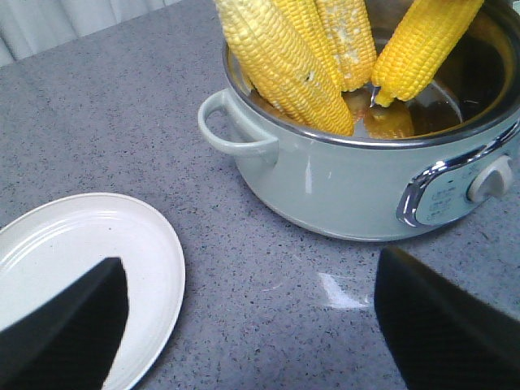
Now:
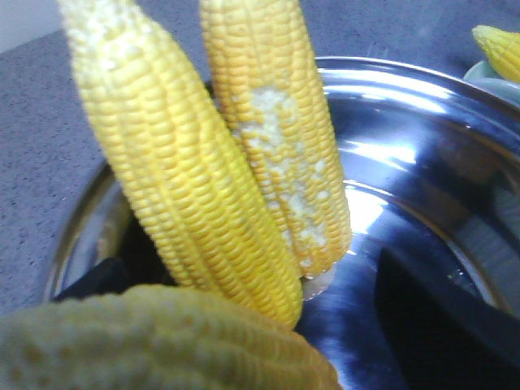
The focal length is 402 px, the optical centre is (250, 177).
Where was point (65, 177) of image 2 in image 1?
[212, 69]
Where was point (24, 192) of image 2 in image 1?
[190, 75]
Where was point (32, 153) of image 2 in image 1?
[193, 57]
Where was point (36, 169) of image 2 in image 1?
[196, 65]
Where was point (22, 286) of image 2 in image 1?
[190, 115]
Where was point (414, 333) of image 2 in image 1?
on the gripper
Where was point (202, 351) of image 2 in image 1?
out of view
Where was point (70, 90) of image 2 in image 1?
[215, 26]
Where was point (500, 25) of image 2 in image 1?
out of view
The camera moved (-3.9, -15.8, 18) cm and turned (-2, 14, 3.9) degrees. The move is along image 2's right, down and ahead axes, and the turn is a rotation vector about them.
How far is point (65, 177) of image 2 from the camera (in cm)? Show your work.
Same point in image 1: (212, 69)
Lens distortion: small
Corrected for the turn = (212, 69) rotated by (2, -14, -3.9) degrees = (99, 54)
Disparity in y = 54 − 177 = -123 px
Pixels from centre = 54 − 177 = -123 px
Depth = (focal length × move down − pixels from centre × move ahead) ÷ disparity = (402 × (-15.8) − (-123) × 18) ÷ (-123) = (-6351.6 − (-2214)) ÷ (-123) = -4137.6 ÷ (-123) = 33.6 cm
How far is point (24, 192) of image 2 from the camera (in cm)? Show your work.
Same point in image 1: (190, 75)
Lens distortion: small
Corrected for the turn = (190, 75) rotated by (2, -14, -3.9) degrees = (74, 60)
Disparity in y = 60 − 192 = -132 px
Pixels from centre = 60 − 177 = -117 px
Depth = (focal length × move down − pixels from centre × move ahead) ÷ disparity = (402 × (-15.8) − (-117) × 18) ÷ (-132) = (-6351.6 − (-2106)) ÷ (-132) = -4245.6 ÷ (-132) = 32.2 cm
